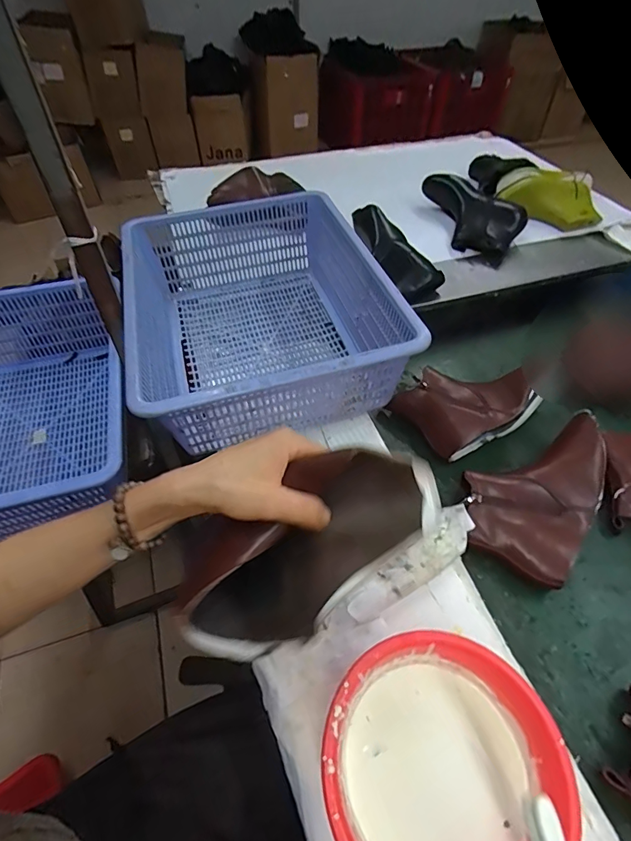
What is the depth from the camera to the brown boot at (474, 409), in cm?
68.3
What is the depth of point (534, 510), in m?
0.543
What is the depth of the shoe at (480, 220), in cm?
100.5
